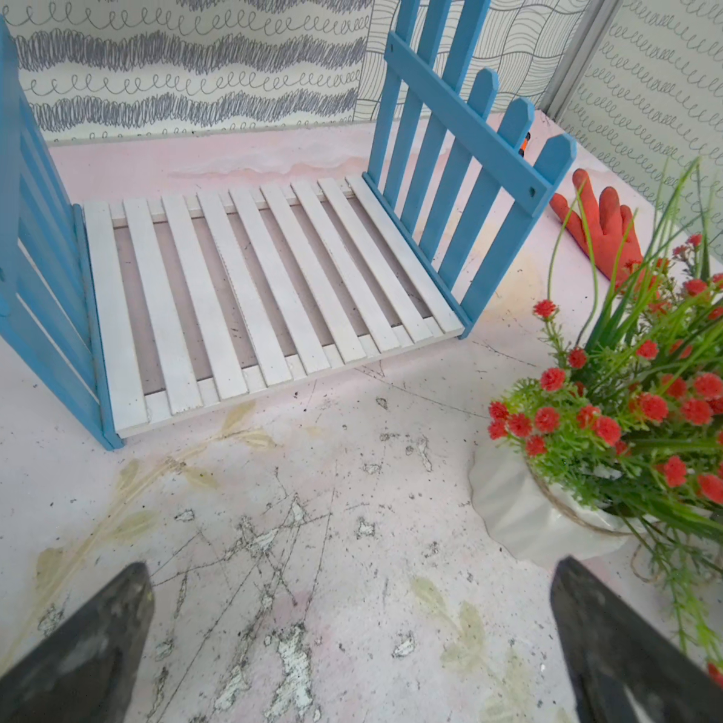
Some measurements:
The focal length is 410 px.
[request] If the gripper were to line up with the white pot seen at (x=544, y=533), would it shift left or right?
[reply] right
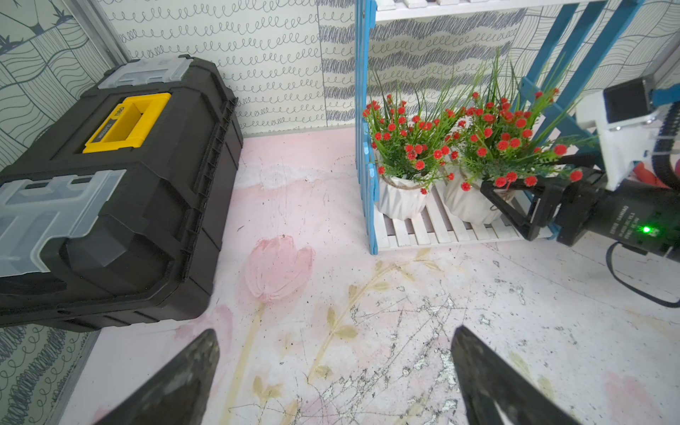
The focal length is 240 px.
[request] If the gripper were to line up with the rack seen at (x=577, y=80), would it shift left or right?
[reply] right
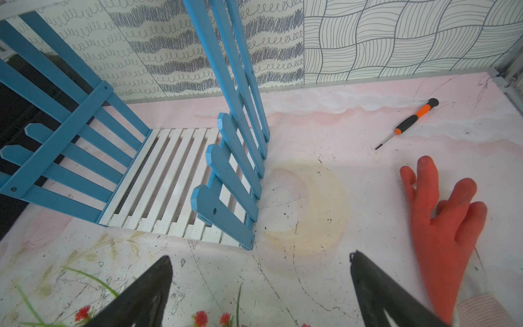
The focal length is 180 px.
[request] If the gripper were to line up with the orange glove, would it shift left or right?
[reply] right
